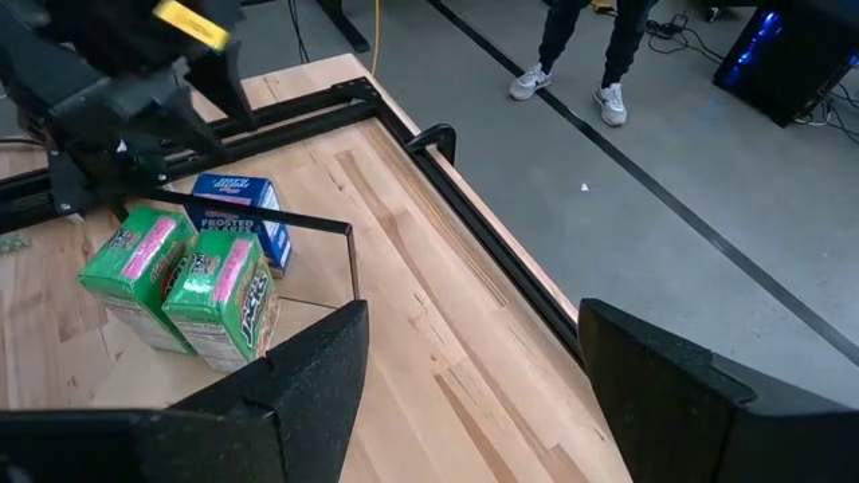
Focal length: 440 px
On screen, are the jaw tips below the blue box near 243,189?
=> Yes.
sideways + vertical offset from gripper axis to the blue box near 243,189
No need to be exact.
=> The in-plane displacement from the gripper axis to the blue box near 243,189 amounts to 20 centimetres left and 4 centimetres down.
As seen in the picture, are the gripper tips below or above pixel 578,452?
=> The gripper tips appear above pixel 578,452 in the picture.
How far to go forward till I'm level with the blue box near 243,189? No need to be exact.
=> It's 31 centimetres.
